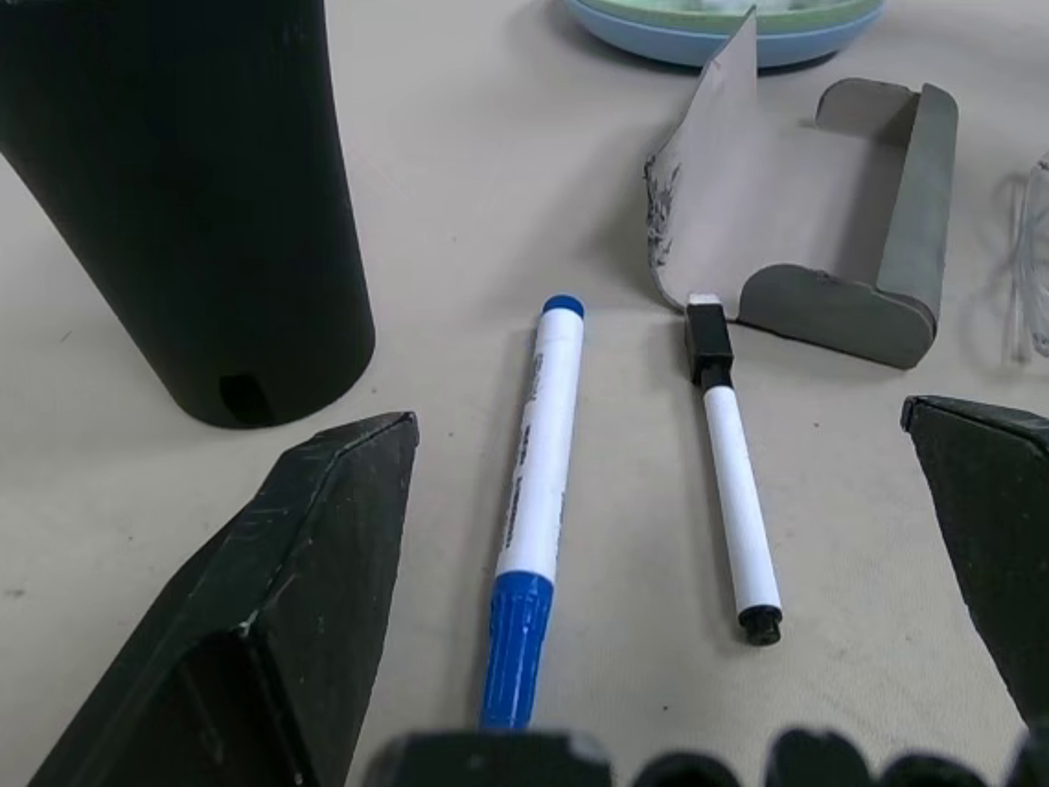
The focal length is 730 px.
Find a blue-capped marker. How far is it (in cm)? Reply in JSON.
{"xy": [525, 574], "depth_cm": 13.4}
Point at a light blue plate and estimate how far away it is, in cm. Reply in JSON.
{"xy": [659, 43], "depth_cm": 32.8}
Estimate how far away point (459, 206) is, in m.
0.253
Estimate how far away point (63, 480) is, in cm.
16.1
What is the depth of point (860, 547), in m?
0.154
